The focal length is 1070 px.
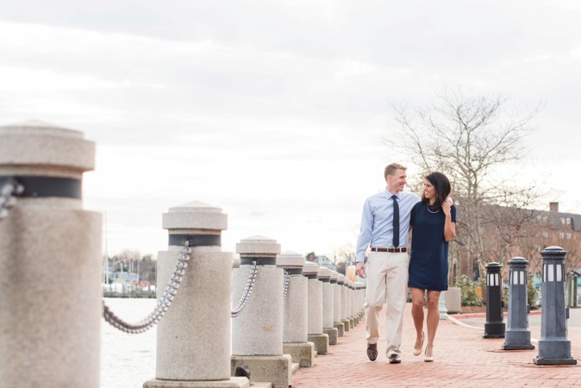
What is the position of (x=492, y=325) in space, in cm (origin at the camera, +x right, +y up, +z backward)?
(348, -226, -1836)

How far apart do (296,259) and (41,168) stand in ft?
26.3

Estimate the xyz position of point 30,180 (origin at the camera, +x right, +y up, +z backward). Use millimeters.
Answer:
(-929, 48, -3893)

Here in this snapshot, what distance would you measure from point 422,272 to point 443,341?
20.3ft

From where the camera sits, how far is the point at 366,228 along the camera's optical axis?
11.7 m

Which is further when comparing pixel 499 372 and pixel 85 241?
pixel 499 372

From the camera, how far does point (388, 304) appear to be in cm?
1145

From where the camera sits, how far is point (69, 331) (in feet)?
12.9

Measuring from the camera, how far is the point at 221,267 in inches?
255

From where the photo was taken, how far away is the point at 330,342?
1740cm

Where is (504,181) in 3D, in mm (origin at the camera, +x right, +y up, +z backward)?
(9428, 552, -46983)

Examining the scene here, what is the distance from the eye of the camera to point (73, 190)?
4.02m

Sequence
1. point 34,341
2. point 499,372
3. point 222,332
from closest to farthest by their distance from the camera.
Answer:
1. point 34,341
2. point 222,332
3. point 499,372

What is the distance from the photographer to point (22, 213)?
3.86 meters

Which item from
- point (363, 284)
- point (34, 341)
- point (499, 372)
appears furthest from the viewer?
point (363, 284)

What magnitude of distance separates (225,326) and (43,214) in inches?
110

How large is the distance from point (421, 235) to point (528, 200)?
36.2m

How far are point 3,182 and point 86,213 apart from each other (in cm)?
32

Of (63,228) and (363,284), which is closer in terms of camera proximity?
(63,228)

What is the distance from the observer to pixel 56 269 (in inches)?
154

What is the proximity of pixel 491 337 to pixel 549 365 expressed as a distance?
7.12 meters

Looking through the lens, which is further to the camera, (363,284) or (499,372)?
(363,284)

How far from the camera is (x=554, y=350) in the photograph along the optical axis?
11314 millimetres
